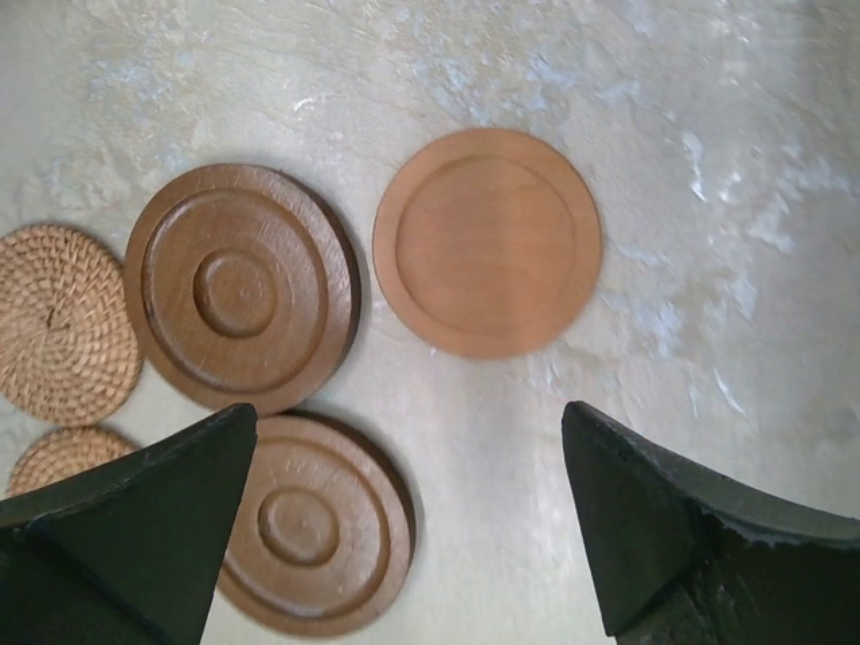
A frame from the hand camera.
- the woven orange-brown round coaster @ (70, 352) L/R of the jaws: left
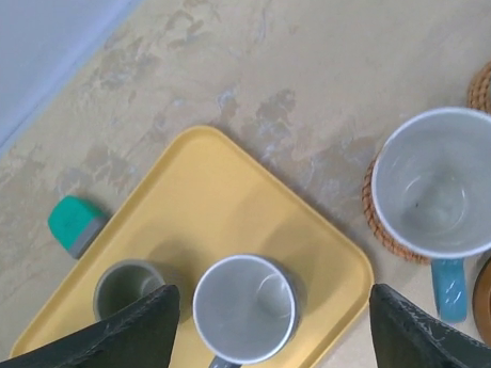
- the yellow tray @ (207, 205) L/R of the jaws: left
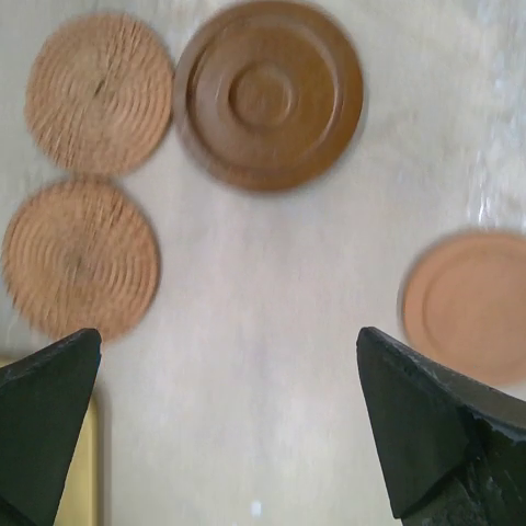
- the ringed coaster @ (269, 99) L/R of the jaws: right
